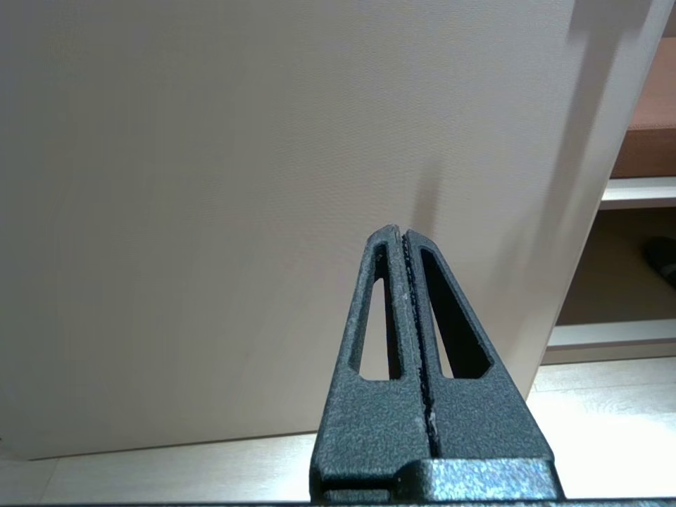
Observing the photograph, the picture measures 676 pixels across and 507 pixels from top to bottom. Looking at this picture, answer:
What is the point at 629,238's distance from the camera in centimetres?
114.9

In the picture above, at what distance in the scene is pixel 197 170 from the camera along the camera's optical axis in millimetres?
503

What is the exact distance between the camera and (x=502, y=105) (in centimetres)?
48.3

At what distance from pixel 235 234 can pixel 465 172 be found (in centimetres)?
28.3

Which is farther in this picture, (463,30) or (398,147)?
(398,147)

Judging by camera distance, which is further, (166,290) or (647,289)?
(647,289)

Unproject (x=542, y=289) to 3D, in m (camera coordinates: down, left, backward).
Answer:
(0.054, -0.306, -0.669)

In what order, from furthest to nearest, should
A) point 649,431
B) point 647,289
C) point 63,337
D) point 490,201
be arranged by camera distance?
1. point 647,289
2. point 649,431
3. point 63,337
4. point 490,201

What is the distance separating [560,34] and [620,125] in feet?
0.467

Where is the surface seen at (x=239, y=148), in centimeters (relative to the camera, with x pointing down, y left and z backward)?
(-11.0, 10.3, -49.0)

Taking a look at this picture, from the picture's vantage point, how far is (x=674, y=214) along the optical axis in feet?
3.936

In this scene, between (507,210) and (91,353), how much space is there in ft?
2.009

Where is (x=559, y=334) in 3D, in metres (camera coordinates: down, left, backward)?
(0.174, -0.475, -0.953)

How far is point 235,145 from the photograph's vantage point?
0.488 meters

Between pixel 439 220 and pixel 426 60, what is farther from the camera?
pixel 439 220

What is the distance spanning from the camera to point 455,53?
0.446 metres

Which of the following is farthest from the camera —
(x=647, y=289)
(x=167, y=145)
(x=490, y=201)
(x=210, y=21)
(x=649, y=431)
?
(x=647, y=289)

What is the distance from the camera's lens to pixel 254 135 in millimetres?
483

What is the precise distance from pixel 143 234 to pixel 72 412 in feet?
1.330

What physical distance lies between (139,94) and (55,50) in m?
0.074

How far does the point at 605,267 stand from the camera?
108.2 centimetres

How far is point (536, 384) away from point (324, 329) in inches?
20.53

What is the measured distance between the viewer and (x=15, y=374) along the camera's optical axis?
690 mm
